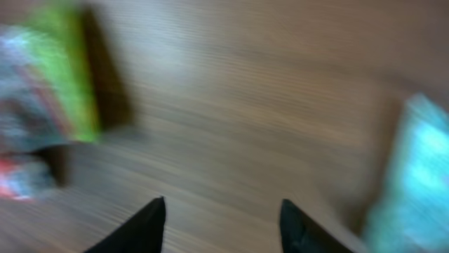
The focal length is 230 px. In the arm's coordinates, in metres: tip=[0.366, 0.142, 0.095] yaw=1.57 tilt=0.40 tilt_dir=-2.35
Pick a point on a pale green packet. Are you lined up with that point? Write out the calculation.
Pale green packet: pixel (407, 228)
Where the gripper would land: (258, 148)
Error right in the picture ≈ 0.112 m
Error up in the picture ≈ -0.051 m
Picture right, in the arm's axes = (cos(yaw), sin(yaw)) = (cos(1.57), sin(1.57)) = (0.001, 1.000)
Picture up, in the arm's axes = (-sin(yaw), cos(yaw)) = (-1.000, 0.001)
Move = error right × picture right + error up × picture up = 0.112 × (0.001, 1.000) + (-0.051) × (-1.000, 0.001) = (0.051, 0.112) m
Target = tip + move = (0.366, 0.142) + (0.051, 0.112) = (0.417, 0.254) m
Length of the move = √(0.051² + 0.112²) = 0.123 m
Lined up (within 0.02 m)? 0.123 ≥ 0.02, so no
